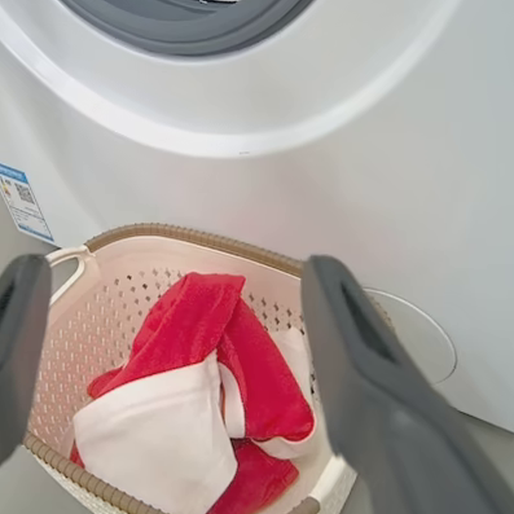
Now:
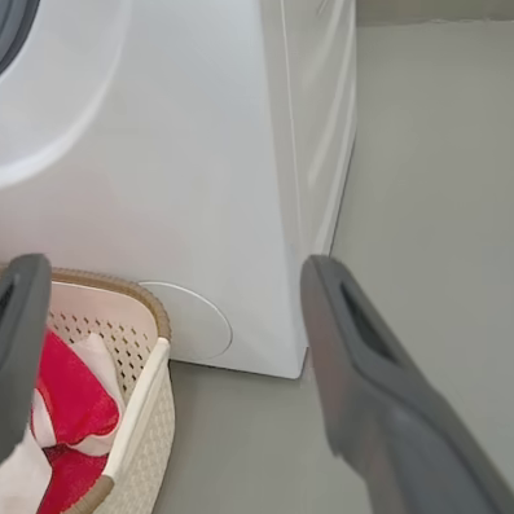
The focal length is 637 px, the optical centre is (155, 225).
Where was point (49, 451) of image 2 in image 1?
[236, 443]
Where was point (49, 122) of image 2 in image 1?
[312, 96]
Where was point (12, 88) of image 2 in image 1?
[284, 52]
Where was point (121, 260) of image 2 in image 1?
[348, 259]
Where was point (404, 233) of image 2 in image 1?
out of view
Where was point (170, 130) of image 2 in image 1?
[465, 130]
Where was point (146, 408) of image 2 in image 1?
hidden
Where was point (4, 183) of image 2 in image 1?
[242, 152]
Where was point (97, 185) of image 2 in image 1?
[350, 175]
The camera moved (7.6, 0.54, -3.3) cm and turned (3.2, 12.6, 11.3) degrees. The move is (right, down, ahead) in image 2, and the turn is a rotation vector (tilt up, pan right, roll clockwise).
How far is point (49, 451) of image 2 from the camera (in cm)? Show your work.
Same point in image 1: (236, 443)
Lens distortion: small
With the camera's turn undone = (236, 443) rotated by (-3.2, -12.6, -11.3) degrees = (142, 474)
Disparity in x = 142 − 49 = 93 px
Pixels from centre = 142 − 155 = -13 px
Depth = (focal length × move right − pixels from centre × move ahead) / disparity = (637 × 7.6 − (-13) × (-3.3)) / 93 = (4841.2 − 42.9) / 93 = 4798.3 / 93 = 51.6 cm
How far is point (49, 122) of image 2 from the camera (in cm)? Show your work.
Same point in image 1: (312, 96)
Lens distortion: small
With the camera's turn undone = (312, 96) rotated by (-3.2, -12.6, -11.3) degrees = (145, 122)
Disparity in x = 145 − 49 = 96 px
Pixels from centre = 145 − 155 = -10 px
Depth = (focal length × move right − pixels from centre × move ahead) / disparity = (637 × 7.6 − (-10) × (-3.3)) / 96 = (4841.2 − 33) / 96 = 4808.2 / 96 = 50.1 cm
